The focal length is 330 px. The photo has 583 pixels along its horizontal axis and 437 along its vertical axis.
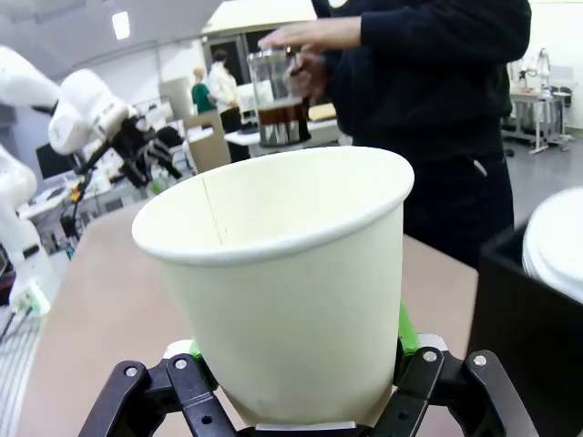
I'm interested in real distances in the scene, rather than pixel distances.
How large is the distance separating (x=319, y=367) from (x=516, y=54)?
1.660 feet

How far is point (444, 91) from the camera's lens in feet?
1.392

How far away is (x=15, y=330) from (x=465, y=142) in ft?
3.650

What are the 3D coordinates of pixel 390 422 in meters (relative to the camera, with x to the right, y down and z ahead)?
(0.025, 0.050, 0.071)

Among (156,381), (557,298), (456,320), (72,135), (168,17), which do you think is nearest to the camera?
(156,381)

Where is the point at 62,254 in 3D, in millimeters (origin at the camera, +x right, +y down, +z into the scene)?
(-1688, 207, 2041)

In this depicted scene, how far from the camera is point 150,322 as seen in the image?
0.414 m

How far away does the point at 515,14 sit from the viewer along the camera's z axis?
1.036 ft

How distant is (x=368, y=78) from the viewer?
1.565ft

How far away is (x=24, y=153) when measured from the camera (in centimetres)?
474.7

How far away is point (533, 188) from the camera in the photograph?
2.579 metres

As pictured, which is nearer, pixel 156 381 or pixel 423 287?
pixel 156 381

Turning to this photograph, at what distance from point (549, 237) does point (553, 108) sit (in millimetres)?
5251

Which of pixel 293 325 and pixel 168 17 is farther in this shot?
pixel 168 17

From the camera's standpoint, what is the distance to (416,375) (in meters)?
0.086

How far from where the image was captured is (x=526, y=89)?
3620mm

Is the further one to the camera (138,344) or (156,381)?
(138,344)

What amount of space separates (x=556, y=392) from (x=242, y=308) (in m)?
0.190

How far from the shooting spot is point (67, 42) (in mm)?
3380

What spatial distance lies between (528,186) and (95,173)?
3.724 m

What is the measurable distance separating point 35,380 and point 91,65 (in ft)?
21.696

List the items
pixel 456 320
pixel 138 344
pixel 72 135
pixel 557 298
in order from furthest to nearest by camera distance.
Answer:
1. pixel 72 135
2. pixel 138 344
3. pixel 456 320
4. pixel 557 298

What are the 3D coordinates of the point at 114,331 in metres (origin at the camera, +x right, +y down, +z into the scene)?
(-0.249, 0.148, 0.406)
